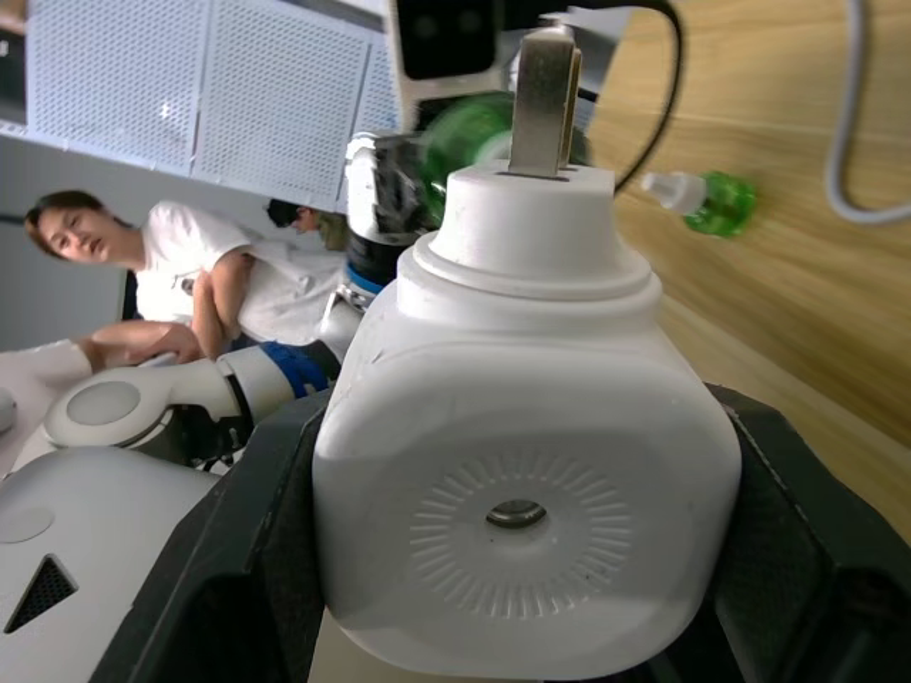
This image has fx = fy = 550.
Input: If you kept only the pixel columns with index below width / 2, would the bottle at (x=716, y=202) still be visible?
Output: no
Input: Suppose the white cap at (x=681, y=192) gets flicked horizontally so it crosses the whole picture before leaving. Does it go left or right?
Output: left
